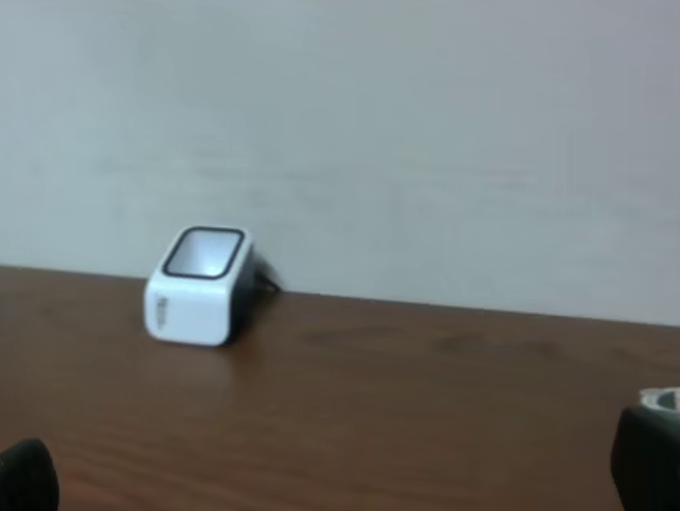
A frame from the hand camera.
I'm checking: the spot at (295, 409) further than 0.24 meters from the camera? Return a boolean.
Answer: true
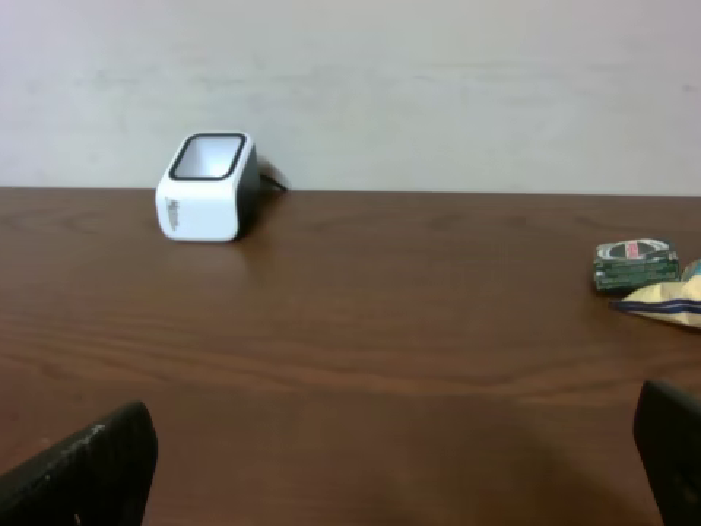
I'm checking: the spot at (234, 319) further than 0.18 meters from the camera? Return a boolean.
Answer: true
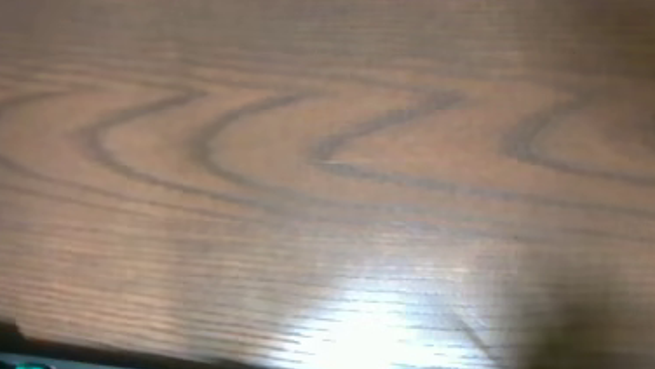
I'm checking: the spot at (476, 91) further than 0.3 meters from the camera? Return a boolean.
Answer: true
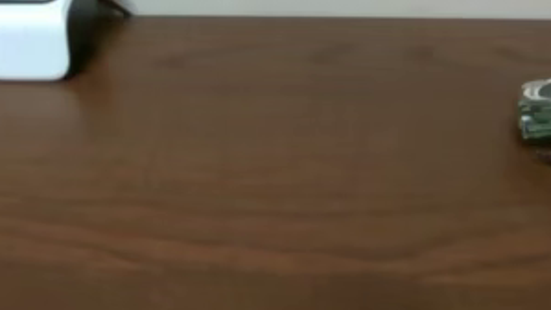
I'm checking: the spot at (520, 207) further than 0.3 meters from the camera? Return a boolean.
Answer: true
